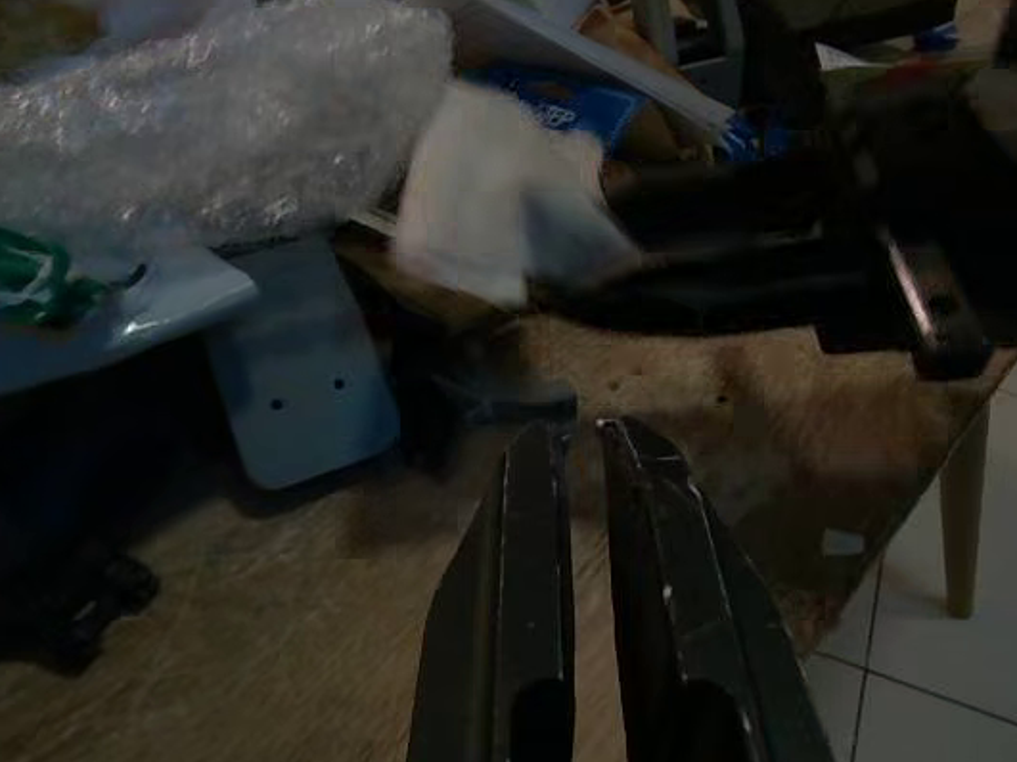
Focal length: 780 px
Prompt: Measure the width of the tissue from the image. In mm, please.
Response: Probably around 58 millimetres.

